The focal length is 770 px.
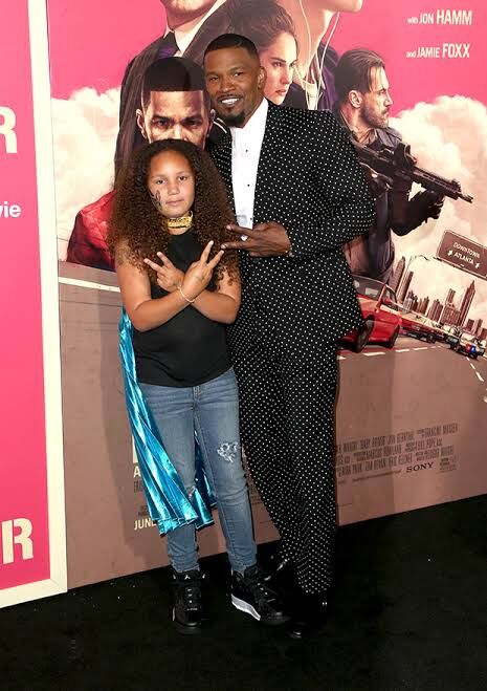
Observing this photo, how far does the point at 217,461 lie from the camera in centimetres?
227

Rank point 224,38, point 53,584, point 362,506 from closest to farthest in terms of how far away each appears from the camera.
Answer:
1. point 224,38
2. point 53,584
3. point 362,506

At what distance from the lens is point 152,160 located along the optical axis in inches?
80.7

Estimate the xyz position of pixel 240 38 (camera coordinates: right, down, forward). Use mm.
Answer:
(-8, -826, 2061)

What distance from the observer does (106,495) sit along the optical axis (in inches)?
101

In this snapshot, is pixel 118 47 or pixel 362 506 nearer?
pixel 118 47

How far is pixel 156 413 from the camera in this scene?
2.20m

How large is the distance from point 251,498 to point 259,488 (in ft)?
1.23

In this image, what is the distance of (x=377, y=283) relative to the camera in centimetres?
283

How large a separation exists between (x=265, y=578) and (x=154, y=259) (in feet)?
3.62

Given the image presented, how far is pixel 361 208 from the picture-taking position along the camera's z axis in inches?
82.7

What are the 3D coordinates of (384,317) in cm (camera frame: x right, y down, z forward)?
(53, -11, 287)

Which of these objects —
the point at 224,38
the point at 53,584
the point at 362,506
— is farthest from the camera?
the point at 362,506

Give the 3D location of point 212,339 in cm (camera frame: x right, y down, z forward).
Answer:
(-9, -2, 218)

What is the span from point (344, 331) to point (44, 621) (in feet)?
4.18

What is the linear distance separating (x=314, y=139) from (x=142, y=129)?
0.60m

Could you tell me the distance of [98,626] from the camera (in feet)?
7.62

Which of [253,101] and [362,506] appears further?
[362,506]

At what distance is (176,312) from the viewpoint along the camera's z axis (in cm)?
204

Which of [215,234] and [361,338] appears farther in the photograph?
[361,338]

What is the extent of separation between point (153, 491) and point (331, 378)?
0.62 m

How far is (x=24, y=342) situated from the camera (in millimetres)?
2350

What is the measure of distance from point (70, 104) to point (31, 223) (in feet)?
1.22
